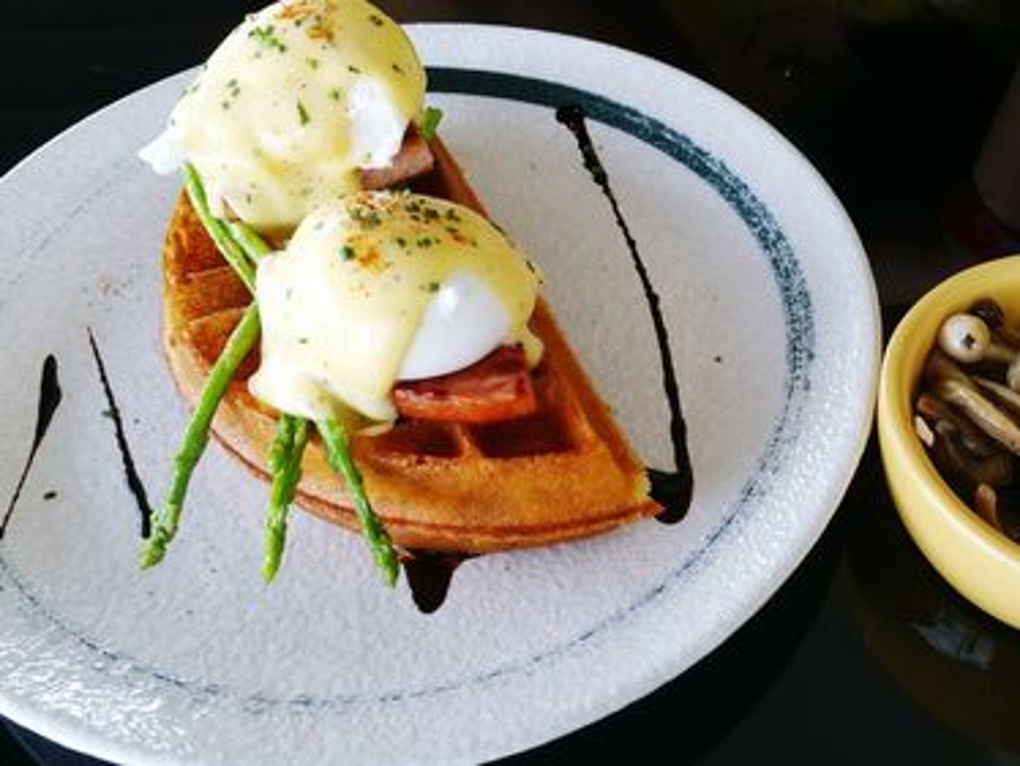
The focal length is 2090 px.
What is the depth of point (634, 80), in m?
0.682
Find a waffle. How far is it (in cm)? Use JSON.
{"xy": [421, 459], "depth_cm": 55.0}
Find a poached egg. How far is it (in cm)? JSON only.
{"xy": [385, 303], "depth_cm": 53.2}
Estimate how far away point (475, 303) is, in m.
0.543
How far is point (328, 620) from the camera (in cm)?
55.8
